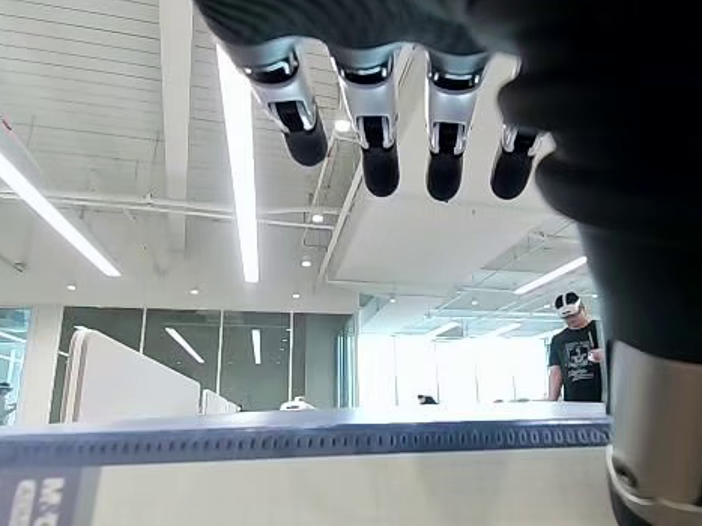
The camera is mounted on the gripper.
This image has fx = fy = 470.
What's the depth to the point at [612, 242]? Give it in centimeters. around 5.9 centimeters
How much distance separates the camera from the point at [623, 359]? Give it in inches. around 2.7 inches
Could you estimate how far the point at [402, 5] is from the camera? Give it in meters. around 0.073 meters
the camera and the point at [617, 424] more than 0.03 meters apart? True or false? true
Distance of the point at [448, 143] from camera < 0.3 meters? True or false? true
